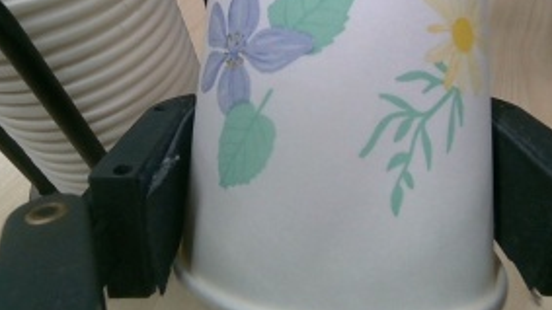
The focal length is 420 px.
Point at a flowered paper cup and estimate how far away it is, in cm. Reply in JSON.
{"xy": [338, 231], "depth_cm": 5.6}
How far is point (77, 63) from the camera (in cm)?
11.8
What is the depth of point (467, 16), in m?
0.065
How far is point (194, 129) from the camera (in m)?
0.073
